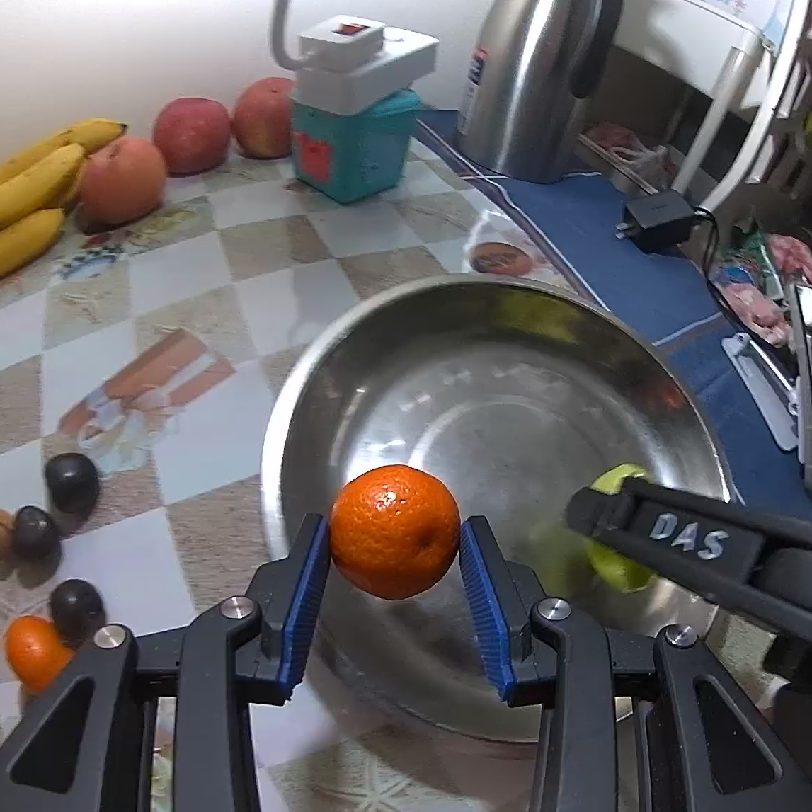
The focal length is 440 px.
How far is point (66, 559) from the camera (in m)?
0.153
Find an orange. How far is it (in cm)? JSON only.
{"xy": [396, 521], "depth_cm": 10.7}
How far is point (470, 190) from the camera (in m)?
0.335
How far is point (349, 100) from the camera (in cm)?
21.4
